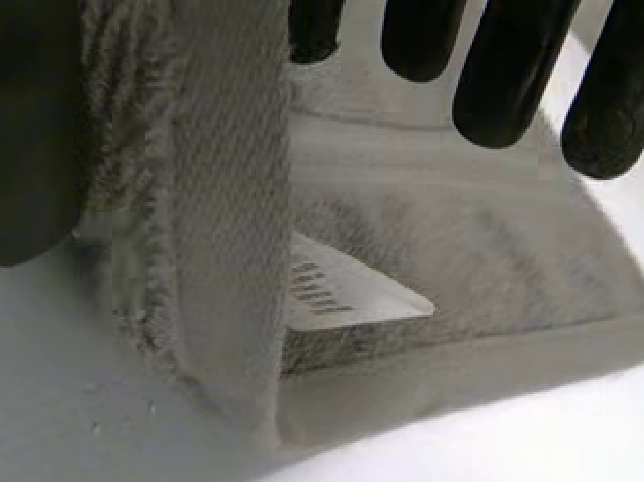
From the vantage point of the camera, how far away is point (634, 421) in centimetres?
30.9

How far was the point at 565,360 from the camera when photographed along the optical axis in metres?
0.299

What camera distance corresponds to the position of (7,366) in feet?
0.495

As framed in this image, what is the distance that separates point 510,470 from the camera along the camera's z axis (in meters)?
0.235

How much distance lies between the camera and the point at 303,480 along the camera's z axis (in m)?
0.182

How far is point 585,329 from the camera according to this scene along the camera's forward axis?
32.5 cm

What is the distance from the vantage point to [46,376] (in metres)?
0.154
